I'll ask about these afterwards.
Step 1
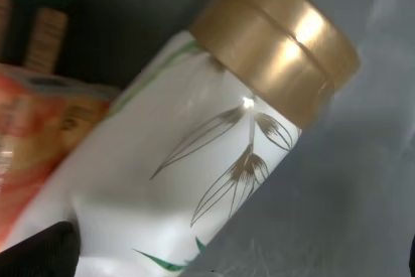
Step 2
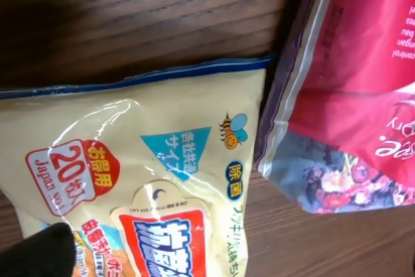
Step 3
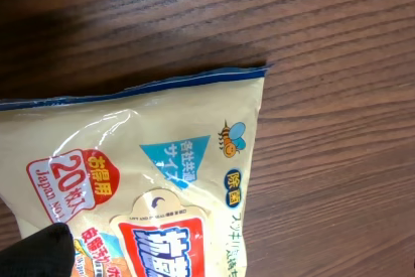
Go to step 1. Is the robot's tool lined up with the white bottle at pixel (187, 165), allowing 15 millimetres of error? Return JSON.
{"value": false}
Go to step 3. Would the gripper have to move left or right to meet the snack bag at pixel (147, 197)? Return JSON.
{"value": "left"}
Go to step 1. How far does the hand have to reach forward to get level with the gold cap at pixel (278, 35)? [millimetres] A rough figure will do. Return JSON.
{"value_mm": 11}
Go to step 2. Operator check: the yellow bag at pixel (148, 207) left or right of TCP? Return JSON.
{"value": "left"}
